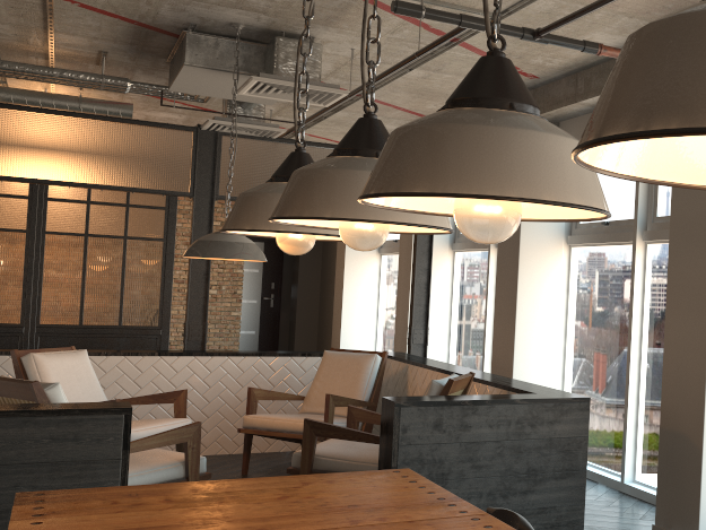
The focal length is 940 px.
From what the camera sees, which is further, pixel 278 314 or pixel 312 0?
pixel 278 314

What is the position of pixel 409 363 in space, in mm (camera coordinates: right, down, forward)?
(454, 806, 7994)

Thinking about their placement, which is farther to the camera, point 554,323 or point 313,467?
point 554,323

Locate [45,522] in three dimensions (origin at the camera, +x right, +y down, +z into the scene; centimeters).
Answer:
(-74, 66, 280)

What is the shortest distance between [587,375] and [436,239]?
339 cm

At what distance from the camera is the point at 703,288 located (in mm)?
5041

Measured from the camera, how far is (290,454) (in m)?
8.36

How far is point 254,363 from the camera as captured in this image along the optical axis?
847 centimetres

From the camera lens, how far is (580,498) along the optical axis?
5420 millimetres

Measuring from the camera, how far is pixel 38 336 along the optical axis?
32.3 ft

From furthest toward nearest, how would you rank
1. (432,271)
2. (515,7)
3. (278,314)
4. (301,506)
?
(278,314) → (432,271) → (515,7) → (301,506)

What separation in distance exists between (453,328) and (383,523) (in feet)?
25.8

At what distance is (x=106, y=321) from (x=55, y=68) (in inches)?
106

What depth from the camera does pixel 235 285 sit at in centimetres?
1398

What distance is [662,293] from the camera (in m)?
6.42

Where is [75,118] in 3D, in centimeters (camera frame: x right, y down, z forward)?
(-213, -120, 890)

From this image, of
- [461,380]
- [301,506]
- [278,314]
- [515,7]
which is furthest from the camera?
[278,314]

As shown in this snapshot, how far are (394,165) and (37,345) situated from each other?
899 centimetres

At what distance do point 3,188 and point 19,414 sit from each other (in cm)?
543

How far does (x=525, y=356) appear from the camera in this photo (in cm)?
770

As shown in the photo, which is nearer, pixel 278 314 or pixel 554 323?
pixel 554 323

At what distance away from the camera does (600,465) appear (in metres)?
7.15

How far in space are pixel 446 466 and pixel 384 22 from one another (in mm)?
2843
